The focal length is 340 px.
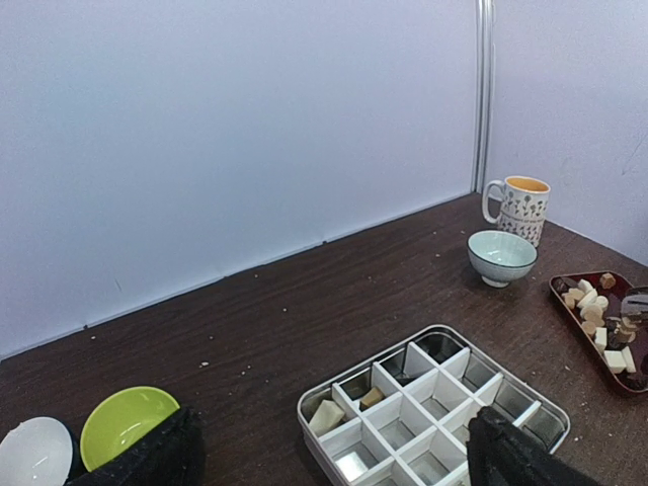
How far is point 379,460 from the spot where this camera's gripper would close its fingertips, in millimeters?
216

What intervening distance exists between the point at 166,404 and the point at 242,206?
35.6cm

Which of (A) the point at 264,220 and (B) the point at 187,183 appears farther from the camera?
(A) the point at 264,220

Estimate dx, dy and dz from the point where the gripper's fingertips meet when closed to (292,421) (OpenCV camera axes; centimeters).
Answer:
(-4.3, 11.8, 22.3)

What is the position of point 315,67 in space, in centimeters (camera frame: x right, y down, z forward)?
(-3.1, -32.0, 52.9)

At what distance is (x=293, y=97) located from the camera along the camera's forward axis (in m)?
0.532

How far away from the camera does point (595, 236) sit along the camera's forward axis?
627 mm

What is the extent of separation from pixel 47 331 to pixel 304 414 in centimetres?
49.2

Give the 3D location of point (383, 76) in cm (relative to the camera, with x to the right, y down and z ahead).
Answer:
(9.8, -34.8, 60.6)

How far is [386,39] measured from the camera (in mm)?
575

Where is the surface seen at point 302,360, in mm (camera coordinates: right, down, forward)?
(-37, 128, 390)

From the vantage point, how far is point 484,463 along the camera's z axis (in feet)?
0.259

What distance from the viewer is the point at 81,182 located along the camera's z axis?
40.0 cm

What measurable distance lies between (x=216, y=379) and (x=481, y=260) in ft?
1.256

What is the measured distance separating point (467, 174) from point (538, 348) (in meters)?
0.597

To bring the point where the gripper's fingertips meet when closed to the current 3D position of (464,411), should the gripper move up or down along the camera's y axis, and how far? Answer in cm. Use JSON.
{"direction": "down", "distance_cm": 8.8}

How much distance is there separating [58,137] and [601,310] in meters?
0.810

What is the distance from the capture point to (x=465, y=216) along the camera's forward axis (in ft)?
2.346

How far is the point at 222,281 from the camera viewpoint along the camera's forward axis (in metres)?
0.550

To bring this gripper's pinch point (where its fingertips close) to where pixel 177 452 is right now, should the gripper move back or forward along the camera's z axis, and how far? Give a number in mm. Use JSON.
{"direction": "back", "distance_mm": 17}

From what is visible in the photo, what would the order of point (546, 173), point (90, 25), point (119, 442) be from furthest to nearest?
1. point (546, 173)
2. point (90, 25)
3. point (119, 442)

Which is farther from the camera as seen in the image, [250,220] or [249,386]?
[250,220]

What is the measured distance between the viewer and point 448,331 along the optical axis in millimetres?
341

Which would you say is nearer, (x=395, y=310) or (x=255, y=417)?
(x=255, y=417)

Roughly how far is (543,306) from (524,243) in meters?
0.106

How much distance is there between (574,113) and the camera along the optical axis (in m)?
0.584

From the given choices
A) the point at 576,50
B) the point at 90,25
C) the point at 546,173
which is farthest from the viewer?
the point at 546,173
